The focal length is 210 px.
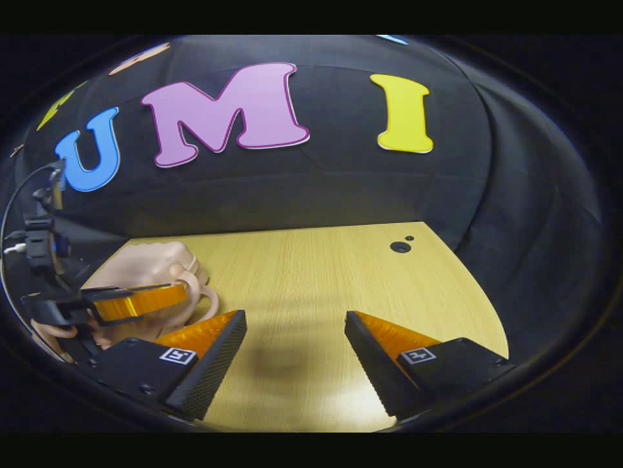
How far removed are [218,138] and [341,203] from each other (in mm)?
349

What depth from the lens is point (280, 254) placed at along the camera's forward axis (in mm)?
501

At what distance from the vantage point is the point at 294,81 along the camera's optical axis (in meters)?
0.32

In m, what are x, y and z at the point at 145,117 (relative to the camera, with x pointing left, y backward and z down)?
(0.375, -0.290, -0.320)

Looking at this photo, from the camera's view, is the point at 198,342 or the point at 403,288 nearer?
the point at 198,342

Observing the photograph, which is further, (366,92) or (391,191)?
(391,191)

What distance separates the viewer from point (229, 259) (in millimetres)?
486

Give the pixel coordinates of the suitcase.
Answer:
(146,263)

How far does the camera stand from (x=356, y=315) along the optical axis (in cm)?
13.9

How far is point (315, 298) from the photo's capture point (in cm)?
38.0

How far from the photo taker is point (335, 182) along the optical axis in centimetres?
48.9

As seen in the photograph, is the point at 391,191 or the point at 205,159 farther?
the point at 391,191

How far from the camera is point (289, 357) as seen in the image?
0.883 feet

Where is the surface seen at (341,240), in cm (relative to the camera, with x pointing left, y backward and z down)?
(-7.7, -53.7, 2.0)

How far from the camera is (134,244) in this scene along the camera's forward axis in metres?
0.53

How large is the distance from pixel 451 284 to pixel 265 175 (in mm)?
508

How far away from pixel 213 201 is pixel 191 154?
5.94 inches

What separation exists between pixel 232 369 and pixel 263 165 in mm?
455
